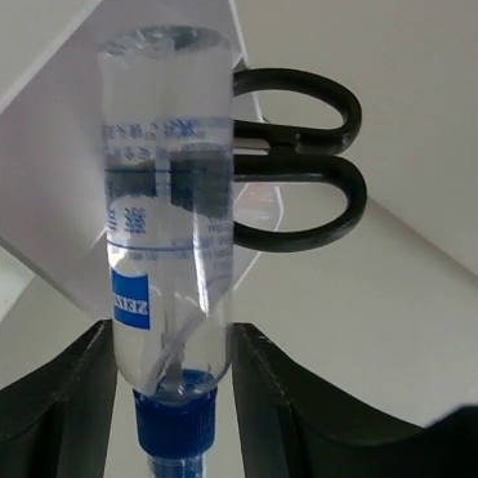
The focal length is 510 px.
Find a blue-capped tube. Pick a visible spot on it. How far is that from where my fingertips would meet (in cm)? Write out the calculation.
Where the fingertips would meet: pixel (172, 328), depth ≈ 14.9 cm
Blue-capped tube: pixel (166, 75), depth ≈ 10.8 cm
Forward = object depth − fingertip depth = 10.8 − 14.9 = -4.1 cm
Right of the fingertips ≈ -0.1 cm
Down from the fingertips ≈ -6.0 cm
Total distance = √(forward² + right² + down²) = √((-4.1)² + (-0.1)² + (-6.0)²) = 7.3 cm
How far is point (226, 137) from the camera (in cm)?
11.8
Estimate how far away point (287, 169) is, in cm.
14.7
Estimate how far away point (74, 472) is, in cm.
8.6
